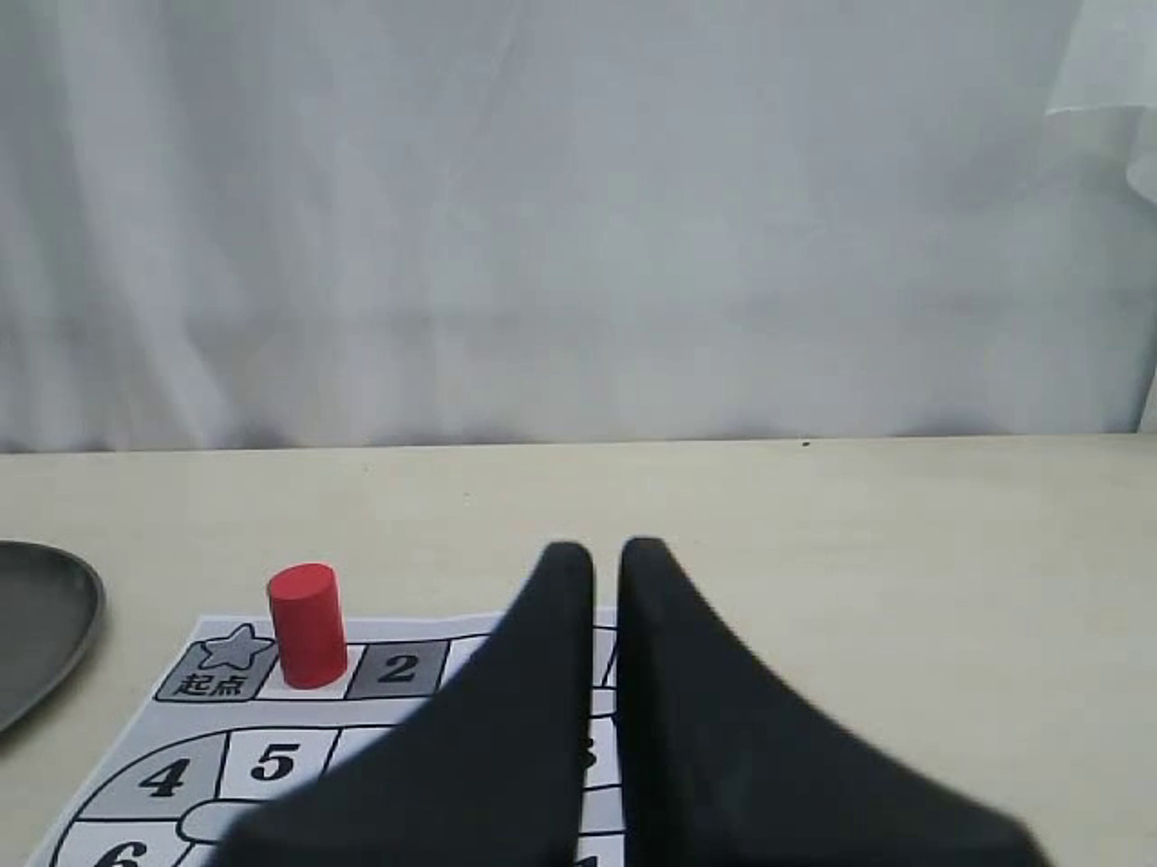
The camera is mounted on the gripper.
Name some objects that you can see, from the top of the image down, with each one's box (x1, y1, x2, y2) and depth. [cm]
1. red cylinder: [268, 564, 347, 688]; 45.4 cm
2. black and white number mat: [29, 611, 624, 867]; 43.7 cm

